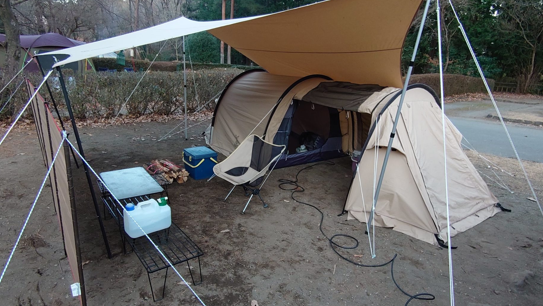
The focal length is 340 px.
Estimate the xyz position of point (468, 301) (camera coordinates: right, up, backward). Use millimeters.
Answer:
(1464, -1105, -2491)

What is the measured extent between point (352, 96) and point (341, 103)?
0.16m

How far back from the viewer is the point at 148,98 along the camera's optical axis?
8.09 metres

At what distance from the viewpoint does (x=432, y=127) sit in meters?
3.80

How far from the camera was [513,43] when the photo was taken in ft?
59.9

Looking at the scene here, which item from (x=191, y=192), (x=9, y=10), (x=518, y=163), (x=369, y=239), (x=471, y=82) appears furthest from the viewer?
(x=471, y=82)

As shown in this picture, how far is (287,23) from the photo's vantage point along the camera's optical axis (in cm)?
358

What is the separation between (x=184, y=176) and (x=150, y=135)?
2638 mm

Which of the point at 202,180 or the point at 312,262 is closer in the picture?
the point at 312,262

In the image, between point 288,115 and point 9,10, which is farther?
point 9,10

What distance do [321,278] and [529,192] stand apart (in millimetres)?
3531

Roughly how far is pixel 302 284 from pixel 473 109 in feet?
39.5

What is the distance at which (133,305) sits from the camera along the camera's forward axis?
2271 mm

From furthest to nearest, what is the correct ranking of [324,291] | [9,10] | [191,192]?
[9,10] → [191,192] → [324,291]

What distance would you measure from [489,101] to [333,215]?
1375 centimetres

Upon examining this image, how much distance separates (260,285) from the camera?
8.38 ft

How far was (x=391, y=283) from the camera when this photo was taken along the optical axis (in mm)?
2667

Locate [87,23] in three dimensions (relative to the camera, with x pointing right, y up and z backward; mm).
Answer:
(-11083, 7765, -20554)

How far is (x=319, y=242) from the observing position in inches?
126

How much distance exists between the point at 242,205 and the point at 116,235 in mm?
1376

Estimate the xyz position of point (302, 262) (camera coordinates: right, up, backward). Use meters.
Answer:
(0.27, -0.95, -2.87)

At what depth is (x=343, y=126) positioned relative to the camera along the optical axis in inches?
228

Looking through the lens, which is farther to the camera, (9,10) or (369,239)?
(9,10)
